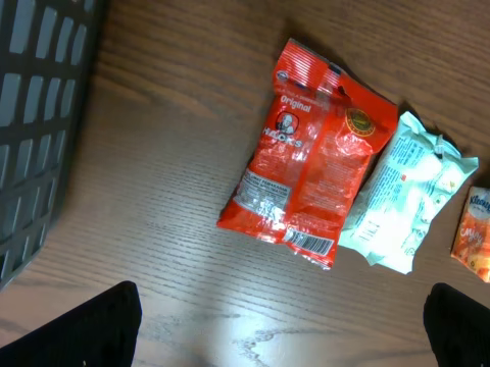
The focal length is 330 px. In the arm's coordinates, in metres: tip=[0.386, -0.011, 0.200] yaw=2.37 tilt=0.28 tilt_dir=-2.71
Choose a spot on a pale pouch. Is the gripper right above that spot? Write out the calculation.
Pale pouch: pixel (422, 172)
Spot straight below the gripper: (256, 183)
Offset right in the image ≈ 0.142 m
Offset up in the image ≈ 0.008 m
Image right, in the arm's axes = (cos(yaw), sin(yaw)) = (cos(2.37), sin(2.37)) = (-0.717, 0.697)
Image up, in the arm's axes = (-sin(yaw), cos(yaw)) = (-0.697, -0.717)
Move = offset right * image right + offset up * image up = 0.142 * (-0.717, 0.697) + 0.008 * (-0.697, -0.717) = (-0.107, 0.093) m
Goal = tip + move = (0.386, -0.011) + (-0.107, 0.093) = (0.279, 0.082) m
Distance to move = sqrt((-0.107)^2 + 0.093^2) = 0.142 m
Lined up (within 0.02 m)? 0.142 >= 0.02, so no
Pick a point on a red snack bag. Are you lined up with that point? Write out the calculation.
Red snack bag: pixel (331, 123)
Spot straight below the gripper: (256, 183)
Offset right in the image ≈ 0.059 m
Offset up in the image ≈ 0.049 m
Image right, in the arm's axes = (cos(yaw), sin(yaw)) = (cos(2.37), sin(2.37)) = (-0.717, 0.697)
Image up, in the arm's axes = (-sin(yaw), cos(yaw)) = (-0.697, -0.717)
Move = offset right * image right + offset up * image up = 0.059 * (-0.717, 0.697) + 0.049 * (-0.697, -0.717) = (-0.076, 0.006) m
Goal = tip + move = (0.386, -0.011) + (-0.076, 0.006) = (0.310, -0.005) m
Distance to move = sqrt((-0.076)^2 + 0.006^2) = 0.076 m
Lined up (within 0.02 m)? 0.076 >= 0.02, so no
